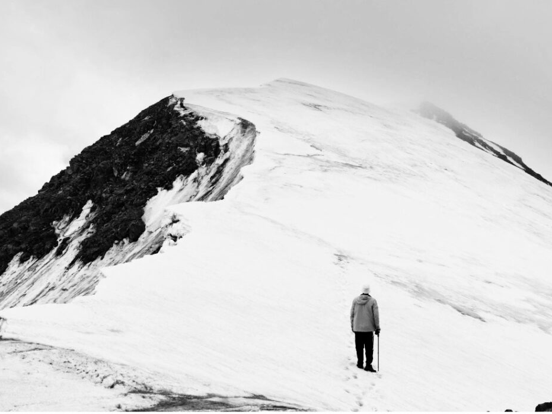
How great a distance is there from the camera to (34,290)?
25216 millimetres

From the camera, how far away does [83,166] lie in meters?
37.8

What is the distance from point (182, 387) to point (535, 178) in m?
48.5

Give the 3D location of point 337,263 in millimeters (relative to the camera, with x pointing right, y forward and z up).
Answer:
(1812, 12997, -1662)

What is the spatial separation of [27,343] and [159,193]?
2275 cm

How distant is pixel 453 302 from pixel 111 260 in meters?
17.2

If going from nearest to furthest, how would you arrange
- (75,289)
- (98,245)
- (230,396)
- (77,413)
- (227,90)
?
(77,413) → (230,396) → (75,289) → (98,245) → (227,90)

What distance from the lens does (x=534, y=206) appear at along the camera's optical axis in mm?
30792

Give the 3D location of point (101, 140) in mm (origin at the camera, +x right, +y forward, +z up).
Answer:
(-15865, 40156, 6003)

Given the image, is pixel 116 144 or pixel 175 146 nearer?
pixel 175 146

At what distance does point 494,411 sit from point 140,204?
80.5ft

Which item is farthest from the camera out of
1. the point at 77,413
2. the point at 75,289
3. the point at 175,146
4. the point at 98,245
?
the point at 175,146

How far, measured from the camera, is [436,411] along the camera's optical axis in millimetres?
7198

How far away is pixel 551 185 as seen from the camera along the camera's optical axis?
173 ft

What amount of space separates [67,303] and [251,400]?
12.7ft

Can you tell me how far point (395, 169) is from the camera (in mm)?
27219

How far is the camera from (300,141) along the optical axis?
28.2 meters

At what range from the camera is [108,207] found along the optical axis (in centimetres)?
2965

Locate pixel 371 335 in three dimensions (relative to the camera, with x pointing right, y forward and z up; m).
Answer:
(1.83, 8.47, -2.46)

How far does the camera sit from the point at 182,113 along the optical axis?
35420 mm

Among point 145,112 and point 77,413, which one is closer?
point 77,413

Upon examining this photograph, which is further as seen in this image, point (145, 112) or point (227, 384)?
point (145, 112)

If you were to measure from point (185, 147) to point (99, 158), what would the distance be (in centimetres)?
1052
